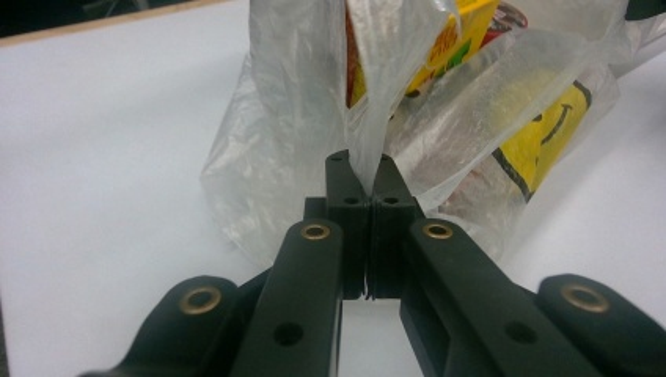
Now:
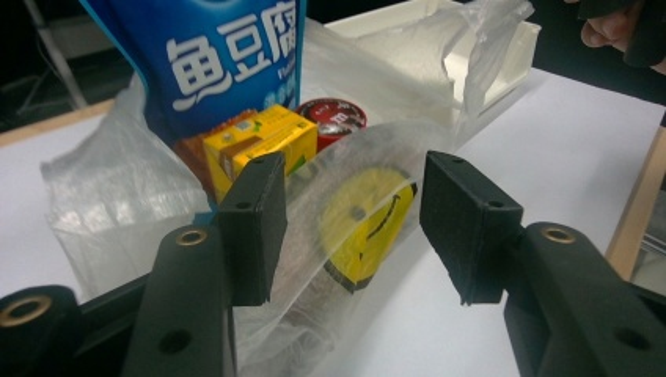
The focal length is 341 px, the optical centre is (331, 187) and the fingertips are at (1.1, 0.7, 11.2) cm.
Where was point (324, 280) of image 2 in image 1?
[496, 174]
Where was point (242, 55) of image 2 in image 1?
out of view
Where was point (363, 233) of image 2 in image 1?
[538, 136]
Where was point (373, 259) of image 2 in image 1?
[544, 167]
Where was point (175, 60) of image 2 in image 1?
out of view
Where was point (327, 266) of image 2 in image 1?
[501, 160]
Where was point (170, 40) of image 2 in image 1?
out of view
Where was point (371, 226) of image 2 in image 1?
[544, 132]
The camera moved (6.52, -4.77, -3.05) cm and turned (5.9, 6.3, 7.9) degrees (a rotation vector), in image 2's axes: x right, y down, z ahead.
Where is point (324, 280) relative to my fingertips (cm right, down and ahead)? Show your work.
Match in image 1: (496, 174)
Lens distortion: small
Without the rotation = (496, 174) rotated by (-5.9, -6.3, -7.9) degrees = (451, 190)
Parallax in x = 451 − 324 = 127 px
Pixels from centre = 451 − 331 = 120 px
Depth = (focal length × move right − pixels from centre × move ahead) ÷ parallax = (341 × 6.52 − 120 × (-3.05)) ÷ 127 = (2223.32 − (-366)) ÷ 127 = 2589.32 ÷ 127 = 20.4 cm
Right of the camera = (x − centre x) × depth ÷ focal length = (324 − 331) × 20.4 ÷ 341 = -0.4 cm
Down from the camera = (y − centre y) × depth ÷ focal length = (280 − 187) × 20.4 ÷ 341 = 5.6 cm
Offset = (right, down, depth) − fingertips = (-0.4, 5.6, 20.4) − (1.1, 0.7, 11.2) = (-1.5, 4.9, 9.2) cm
Would closing now pinch that exact spot? no
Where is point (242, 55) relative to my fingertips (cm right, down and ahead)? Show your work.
Match in image 1: out of view, so can't triangulate
Estimated depth ≈ 22.5 cm
Right of the camera = (x − centre x) × depth ÷ focal length = (242 − 331) × 22.5 ÷ 341 = -5.9 cm
Down from the camera = (y − centre y) × depth ÷ focal length = (55 − 187) × 22.5 ÷ 341 = -8.7 cm
Offset = (right, down, depth) − fingertips = (-5.9, -8.7, 22.5) − (1.1, 0.7, 11.2) = (-7.0, -9.4, 11.3) cm
Would closing now pinch that exact spot? no
